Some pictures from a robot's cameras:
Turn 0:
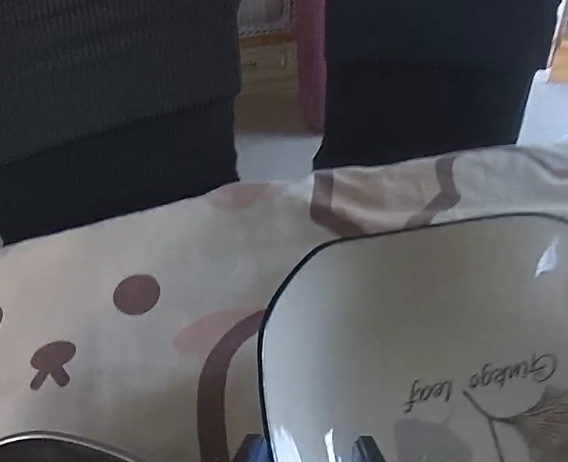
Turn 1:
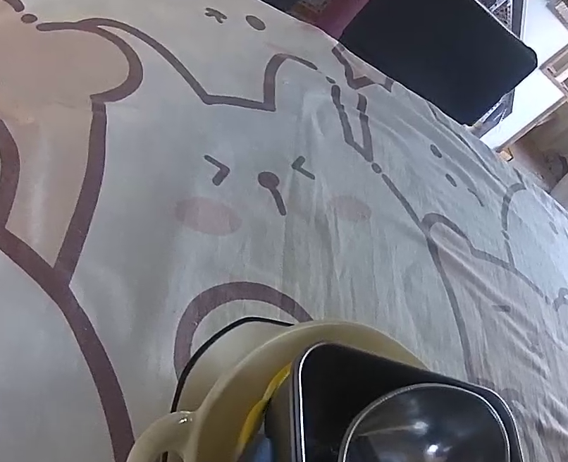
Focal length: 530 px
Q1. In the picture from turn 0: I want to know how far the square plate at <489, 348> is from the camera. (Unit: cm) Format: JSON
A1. {"answer_cm": 18.4}

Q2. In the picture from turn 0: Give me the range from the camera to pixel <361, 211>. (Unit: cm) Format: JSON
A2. {"answer_cm": 30.3}

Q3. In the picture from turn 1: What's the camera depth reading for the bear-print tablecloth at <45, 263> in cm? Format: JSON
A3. {"answer_cm": 25.8}

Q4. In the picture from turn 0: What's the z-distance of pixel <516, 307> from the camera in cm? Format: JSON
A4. {"answer_cm": 18.7}

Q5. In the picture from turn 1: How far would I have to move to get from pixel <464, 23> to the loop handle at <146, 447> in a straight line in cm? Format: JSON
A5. {"answer_cm": 112.2}

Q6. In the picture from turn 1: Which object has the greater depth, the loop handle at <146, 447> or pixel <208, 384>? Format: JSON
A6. {"answer": "pixel <208, 384>"}

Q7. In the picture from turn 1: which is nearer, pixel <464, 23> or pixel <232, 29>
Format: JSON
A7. {"answer": "pixel <232, 29>"}

